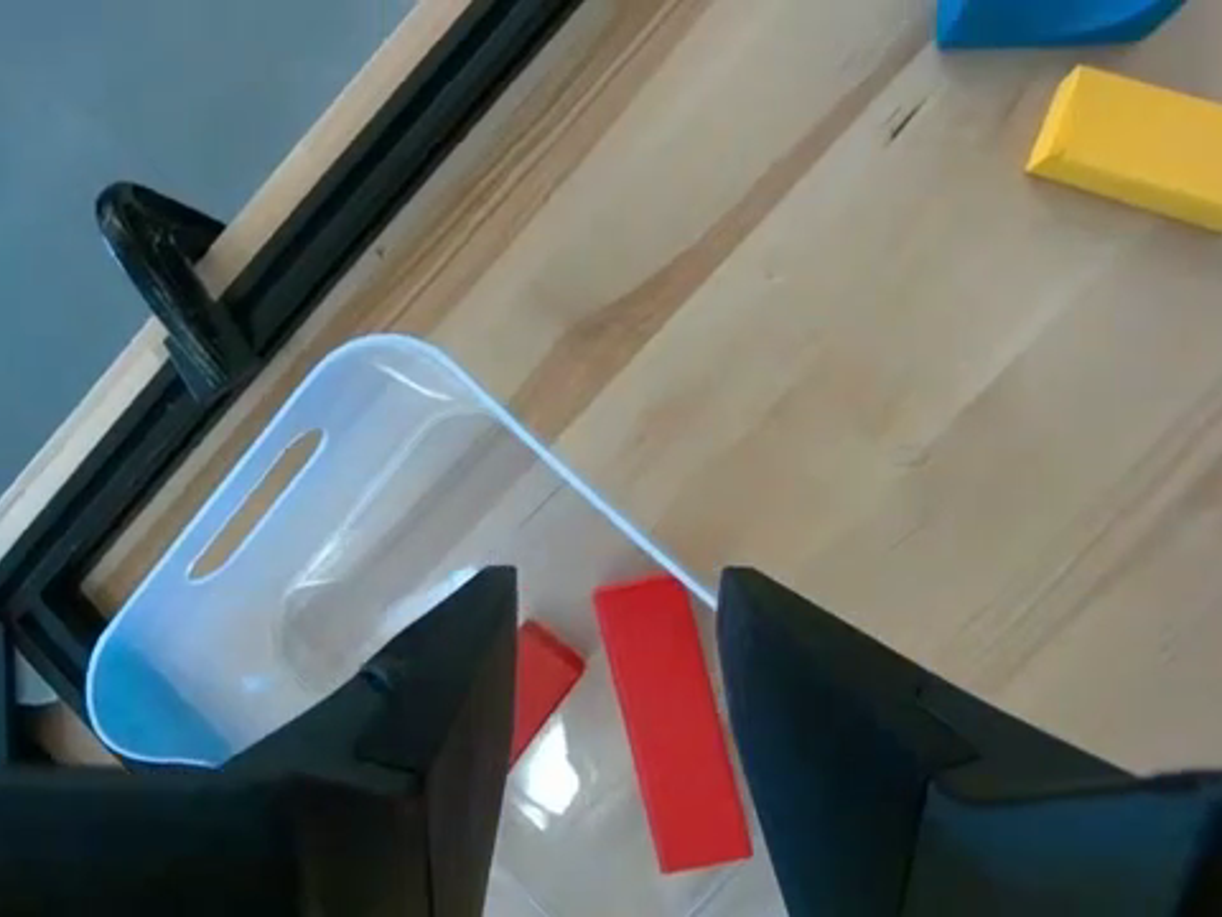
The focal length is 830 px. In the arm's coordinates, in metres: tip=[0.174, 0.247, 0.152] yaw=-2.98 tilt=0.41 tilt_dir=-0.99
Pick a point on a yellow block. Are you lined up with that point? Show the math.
Yellow block: pixel (1141, 143)
Spot straight below the gripper: (676, 537)
Gap right in the picture ≈ 0.137 m
Gap up in the picture ≈ 0.118 m
Picture right, in the arm's axes = (cos(yaw), sin(yaw)) = (cos(-2.98), sin(-2.98)) = (-0.987, -0.161)
Picture up, in the arm's axes = (-sin(yaw), cos(yaw)) = (0.161, -0.987)
Move = gap right × picture right + gap up × picture up = 0.137 × (-0.987, -0.161) + 0.118 × (0.161, -0.987) = (-0.116, -0.139) m
Target = tip + move = (0.174, 0.247) + (-0.116, -0.139) = (0.058, 0.108) m
Distance to move = √((-0.116)² + (-0.139)²) = 0.181 m
Lined up (within 0.02 m)? 0.181 ≥ 0.02, so no
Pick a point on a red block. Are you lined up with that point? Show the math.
Red block: pixel (642, 610)
Spot straight below the gripper: (676, 537)
Gap right in the picture ≈ -0.010 m
Gap up in the picture ≈ -0.022 m
Picture right, in the arm's axes = (cos(yaw), sin(yaw)) = (cos(-2.98), sin(-2.98)) = (-0.987, -0.161)
Picture up, in the arm's axes = (-sin(yaw), cos(yaw)) = (0.161, -0.987)
Move = gap right × picture right + gap up × picture up = -0.010 × (-0.987, -0.161) + (-0.022) × (0.161, -0.987) = (0.006, 0.023) m
Target = tip + move = (0.174, 0.247) + (0.006, 0.023) = (0.180, 0.270) m
Distance to move = √(0.006² + 0.023²) = 0.024 m
Lined up (within 0.02 m)? 0.024 ≥ 0.02, so no
